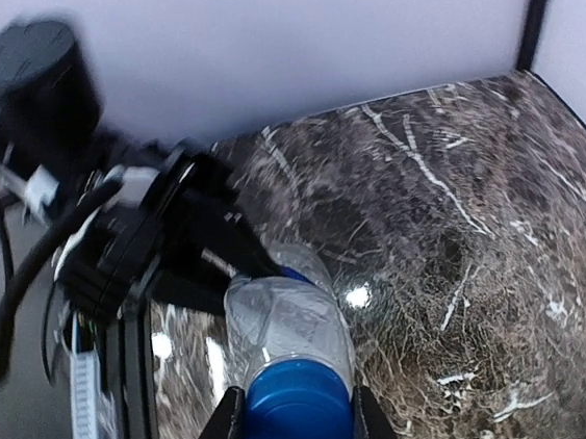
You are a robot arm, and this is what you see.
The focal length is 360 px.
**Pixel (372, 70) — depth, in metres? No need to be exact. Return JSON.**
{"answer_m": 0.55}

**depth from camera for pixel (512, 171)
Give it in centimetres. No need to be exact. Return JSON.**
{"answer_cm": 42}

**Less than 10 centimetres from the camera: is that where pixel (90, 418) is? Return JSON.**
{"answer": false}

